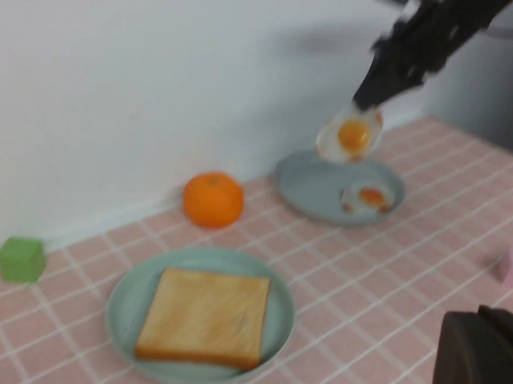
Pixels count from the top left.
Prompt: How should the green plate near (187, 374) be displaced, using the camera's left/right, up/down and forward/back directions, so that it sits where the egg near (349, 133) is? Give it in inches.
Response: Right by 6.7 inches, up by 9.6 inches and forward by 4.5 inches.

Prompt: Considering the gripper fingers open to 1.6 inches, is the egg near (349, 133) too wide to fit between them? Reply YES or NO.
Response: YES.

